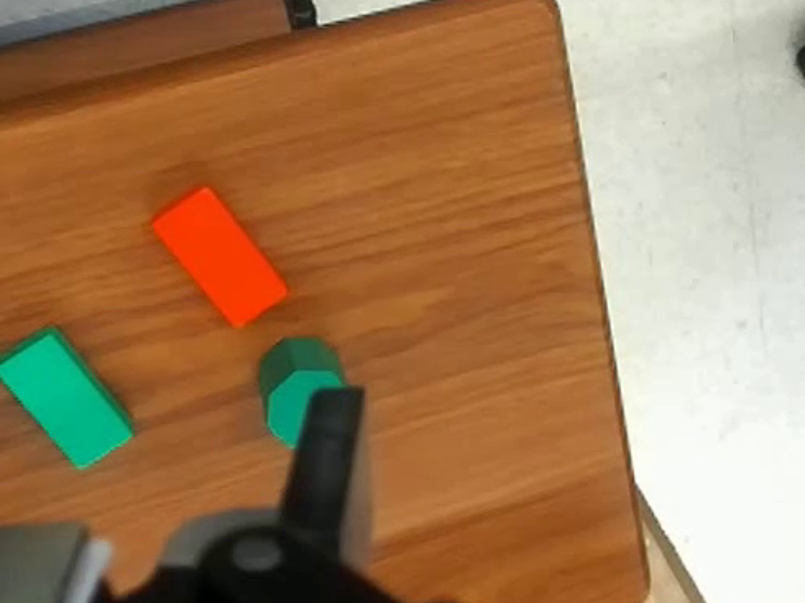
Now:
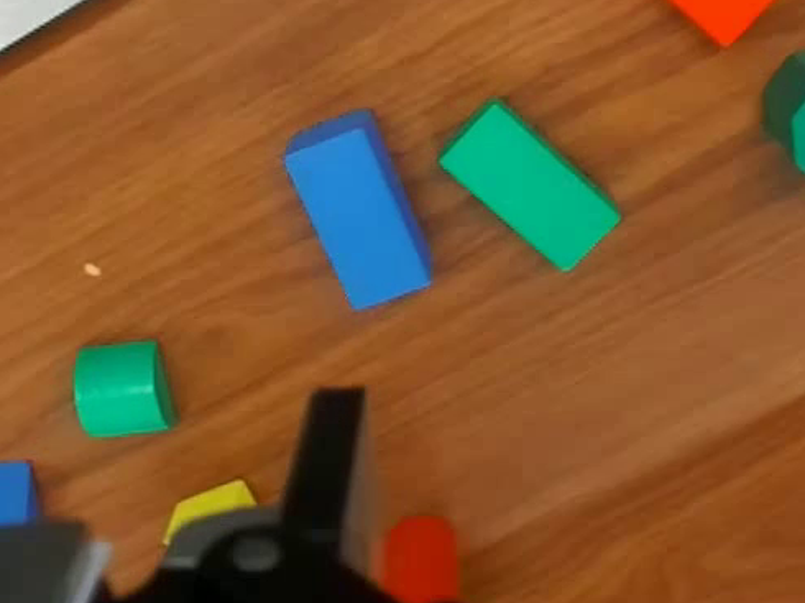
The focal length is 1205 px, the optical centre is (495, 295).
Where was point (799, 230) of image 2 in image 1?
[271, 462]
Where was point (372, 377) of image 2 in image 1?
out of view
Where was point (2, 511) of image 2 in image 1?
out of view
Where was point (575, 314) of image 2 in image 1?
[84, 499]
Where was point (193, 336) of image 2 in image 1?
out of view
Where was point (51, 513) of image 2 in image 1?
out of view
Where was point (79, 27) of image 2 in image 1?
out of view
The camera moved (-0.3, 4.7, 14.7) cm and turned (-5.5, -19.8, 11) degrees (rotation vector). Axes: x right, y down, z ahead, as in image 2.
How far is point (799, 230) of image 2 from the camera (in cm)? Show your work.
In image 1: (271, 462)
Lens distortion: small
Corrected for the turn = (271, 462) rotated by (5.5, 19.8, -11) degrees = (714, 344)
Shift in y = 344 - 230 = 114 px
Pixels from centre = 344 - 295 = 49 px
Depth = (focal length * move down - pixels from centre * move ahead) / shift = (1205 * 4.7 - 49 * 14.7) / 114 = (5663.5 - 720.3) / 114 = 4943.2 / 114 = 43.4 cm
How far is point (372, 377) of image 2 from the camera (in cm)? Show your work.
In image 1: out of view, so can't triangulate
Depth: about 45.8 cm
